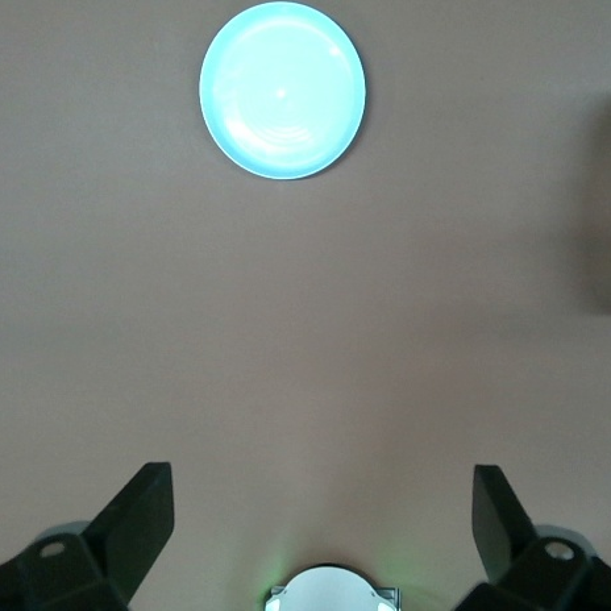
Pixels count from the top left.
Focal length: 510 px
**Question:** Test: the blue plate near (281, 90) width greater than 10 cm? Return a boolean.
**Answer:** True

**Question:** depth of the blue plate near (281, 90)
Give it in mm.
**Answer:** Approx. 574 mm

